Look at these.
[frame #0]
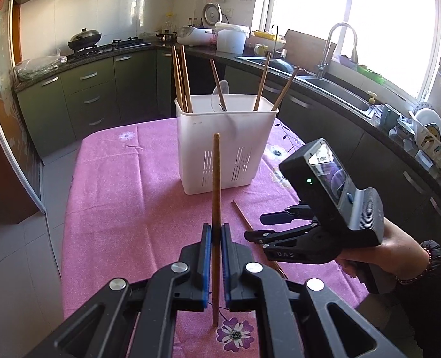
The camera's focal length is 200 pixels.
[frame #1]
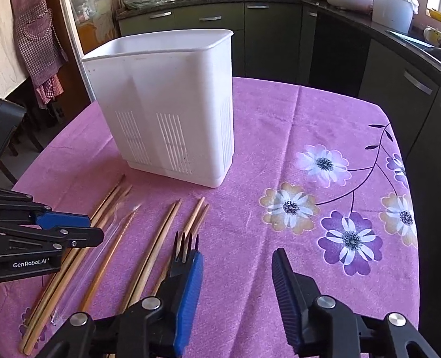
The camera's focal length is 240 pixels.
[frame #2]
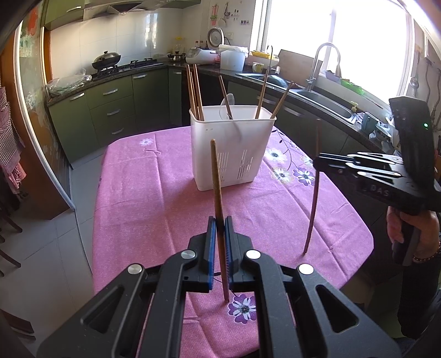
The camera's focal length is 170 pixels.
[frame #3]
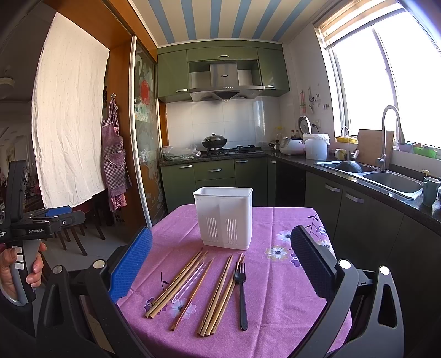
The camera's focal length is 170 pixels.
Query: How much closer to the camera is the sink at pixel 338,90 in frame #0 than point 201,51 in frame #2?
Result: 23.8 centimeters
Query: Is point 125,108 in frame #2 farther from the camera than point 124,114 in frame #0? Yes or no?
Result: no
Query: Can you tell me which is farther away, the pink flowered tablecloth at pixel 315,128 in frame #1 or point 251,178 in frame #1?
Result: the pink flowered tablecloth at pixel 315,128 in frame #1
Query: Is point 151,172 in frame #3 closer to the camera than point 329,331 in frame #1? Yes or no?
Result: no
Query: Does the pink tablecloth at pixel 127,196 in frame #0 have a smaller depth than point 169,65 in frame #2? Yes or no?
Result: yes
